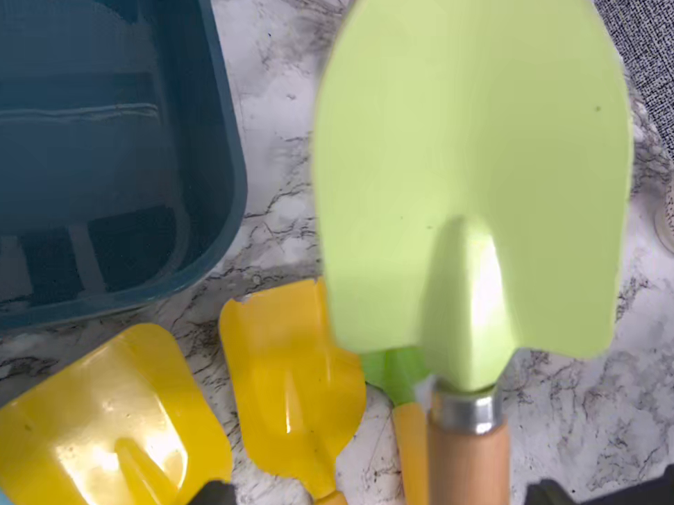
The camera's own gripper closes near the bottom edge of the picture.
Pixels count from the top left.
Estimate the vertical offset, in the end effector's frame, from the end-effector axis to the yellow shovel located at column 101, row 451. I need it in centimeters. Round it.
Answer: Move 6 cm down.
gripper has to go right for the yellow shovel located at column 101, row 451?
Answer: no
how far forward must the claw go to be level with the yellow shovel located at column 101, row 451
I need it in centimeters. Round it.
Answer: That'd be 7 cm.
